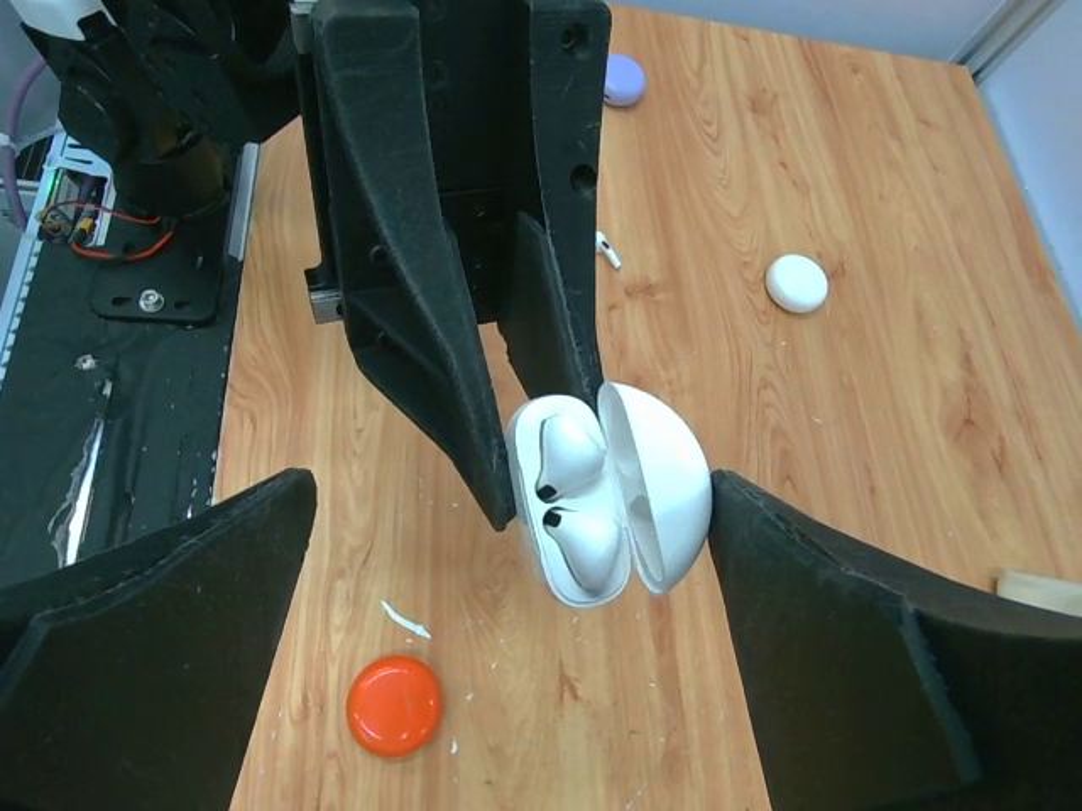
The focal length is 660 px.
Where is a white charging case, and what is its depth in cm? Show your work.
Location: (639, 507)
Edges: (518, 509), (708, 475)
Size in pixels = √((708 - 518)² + (509 - 475)²) = 193 px
True size ≈ 4.3 cm
Depth = focal length × true size / size in pixels = 660 × 4.3 / 193 = 14.7 cm
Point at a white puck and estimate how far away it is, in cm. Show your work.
Location: (798, 286)
Edges: (774, 261), (818, 305)
Size in pixels = √((818 - 774)² + (305 - 261)²) = 62 px
True size ≈ 4.9 cm
Depth = focal length × true size / size in pixels = 660 × 4.9 / 62 = 52.2 cm
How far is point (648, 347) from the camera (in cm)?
48.0
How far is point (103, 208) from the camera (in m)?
0.412
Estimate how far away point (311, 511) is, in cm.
15.1
